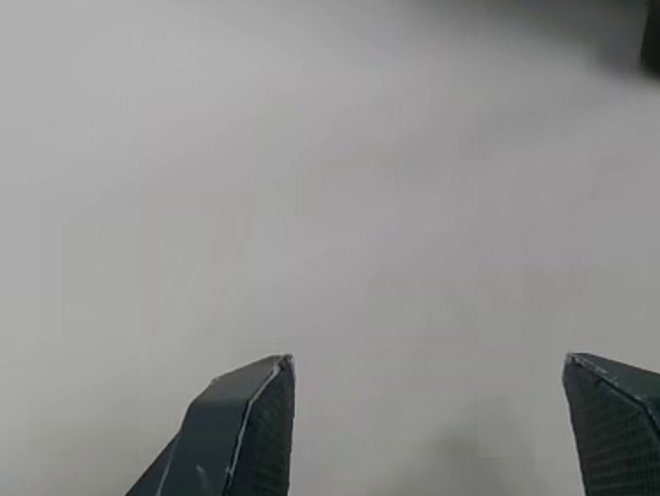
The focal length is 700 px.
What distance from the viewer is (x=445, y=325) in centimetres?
14.3

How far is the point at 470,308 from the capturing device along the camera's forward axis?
14.7cm

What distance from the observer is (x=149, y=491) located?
0.07m

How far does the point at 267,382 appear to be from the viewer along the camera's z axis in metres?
0.09

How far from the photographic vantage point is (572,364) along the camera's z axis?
95 mm

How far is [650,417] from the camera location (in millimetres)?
71

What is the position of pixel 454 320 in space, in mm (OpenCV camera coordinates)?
(26, 15, 145)

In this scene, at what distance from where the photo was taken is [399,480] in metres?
0.11

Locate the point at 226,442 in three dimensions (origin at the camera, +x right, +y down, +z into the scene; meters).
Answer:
(-0.011, 0.020, 0.071)

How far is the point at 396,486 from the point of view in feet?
0.36

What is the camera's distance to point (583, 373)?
9.2 centimetres
